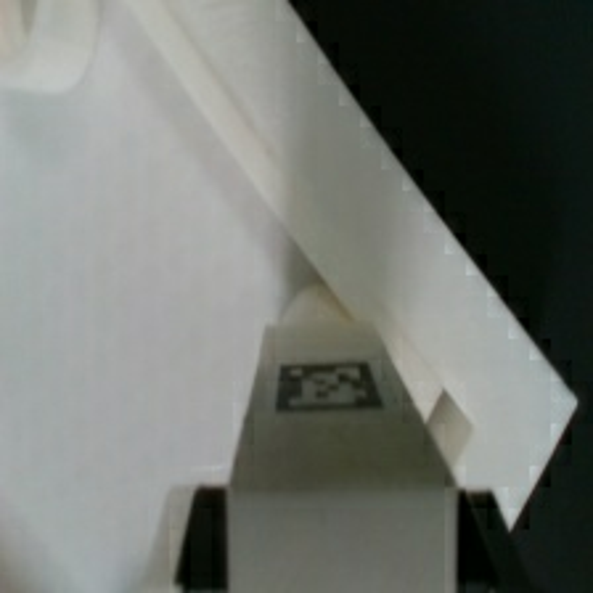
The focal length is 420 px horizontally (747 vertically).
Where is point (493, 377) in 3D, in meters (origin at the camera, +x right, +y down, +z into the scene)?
(0.052, 0.013, 0.114)

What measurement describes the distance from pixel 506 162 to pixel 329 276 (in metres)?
0.063

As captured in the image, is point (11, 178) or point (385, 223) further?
point (11, 178)

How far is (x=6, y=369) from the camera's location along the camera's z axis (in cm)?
15.8

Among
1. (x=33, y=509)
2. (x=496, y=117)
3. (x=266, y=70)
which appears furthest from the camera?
(x=33, y=509)

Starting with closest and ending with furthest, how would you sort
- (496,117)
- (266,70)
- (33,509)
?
(266,70) → (496,117) → (33,509)

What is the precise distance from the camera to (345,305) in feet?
0.381

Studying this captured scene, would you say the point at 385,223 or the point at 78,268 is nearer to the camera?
the point at 385,223

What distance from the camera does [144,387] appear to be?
150 mm

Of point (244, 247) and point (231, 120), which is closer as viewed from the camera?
point (231, 120)

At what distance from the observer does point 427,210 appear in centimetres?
10.9

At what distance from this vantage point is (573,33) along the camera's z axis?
0.125 metres

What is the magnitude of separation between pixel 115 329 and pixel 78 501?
1.73 inches

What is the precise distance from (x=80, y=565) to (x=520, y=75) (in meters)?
0.185

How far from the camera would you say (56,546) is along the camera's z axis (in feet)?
0.540

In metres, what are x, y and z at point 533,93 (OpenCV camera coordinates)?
(0.071, -0.034, 0.128)

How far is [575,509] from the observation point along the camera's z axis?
14.5cm

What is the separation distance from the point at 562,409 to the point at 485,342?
2.3cm

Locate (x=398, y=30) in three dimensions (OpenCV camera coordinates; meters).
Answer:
(0.030, -0.045, 0.130)

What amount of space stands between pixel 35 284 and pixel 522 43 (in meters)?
0.169

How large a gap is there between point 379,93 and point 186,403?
0.291ft

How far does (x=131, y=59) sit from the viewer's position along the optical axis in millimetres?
135

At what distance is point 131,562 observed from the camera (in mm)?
160
